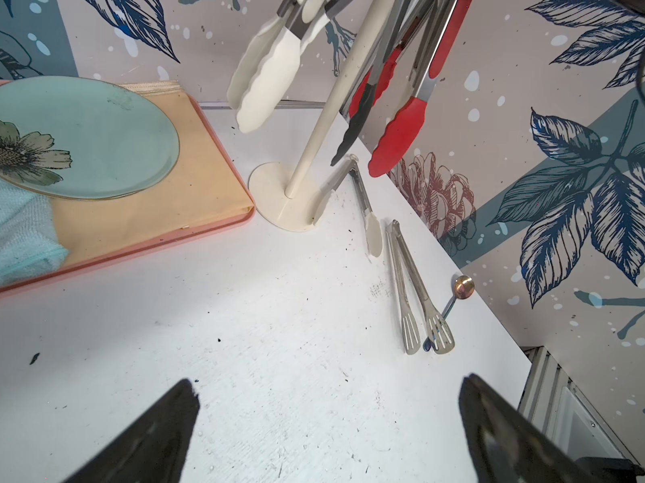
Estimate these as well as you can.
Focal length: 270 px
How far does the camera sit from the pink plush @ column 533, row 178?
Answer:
This photo doesn't show any pink plush.
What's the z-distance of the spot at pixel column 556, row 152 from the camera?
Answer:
19.2 in from the camera.
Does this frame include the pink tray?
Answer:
Yes.
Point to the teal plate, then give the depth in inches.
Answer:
column 98, row 134, 14.0 in
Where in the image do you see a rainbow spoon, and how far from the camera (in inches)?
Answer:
The camera can't see the rainbow spoon from here.
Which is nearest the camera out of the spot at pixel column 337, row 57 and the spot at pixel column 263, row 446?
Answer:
That's the spot at pixel column 263, row 446.
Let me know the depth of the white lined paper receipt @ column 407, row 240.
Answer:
I can't answer that: there isn't a white lined paper receipt in the photo.
